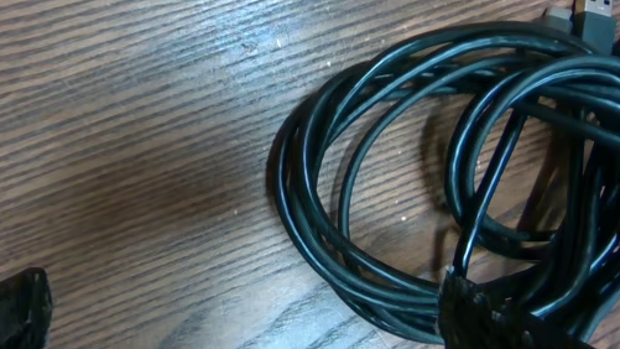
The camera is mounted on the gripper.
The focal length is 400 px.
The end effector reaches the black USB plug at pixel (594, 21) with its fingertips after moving 129 mm to the right, 50 mm up and 85 mm forward.
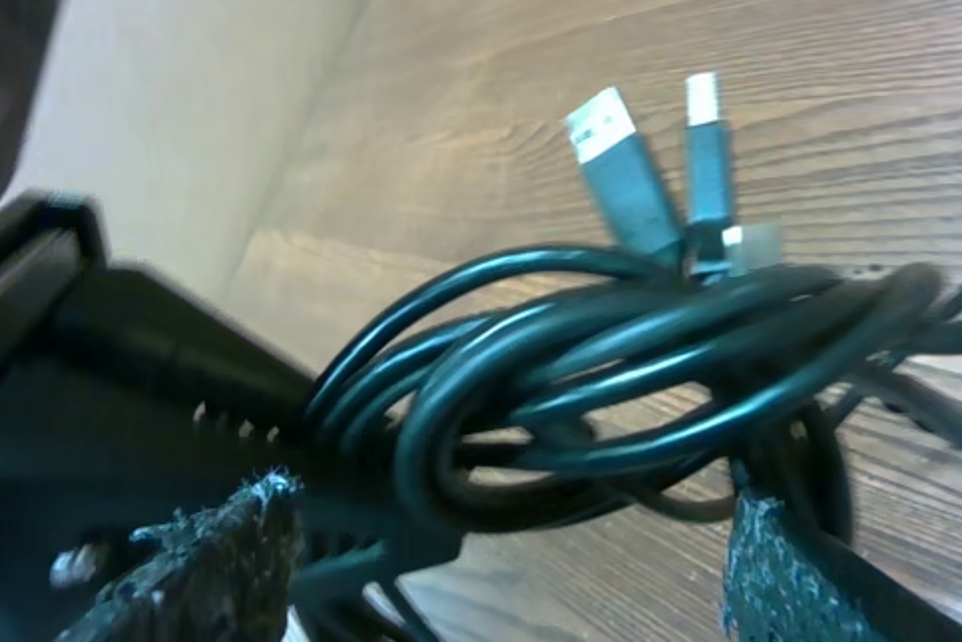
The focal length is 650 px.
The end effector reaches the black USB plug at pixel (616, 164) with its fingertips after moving 19 mm to the right, 38 mm up and 55 mm forward.
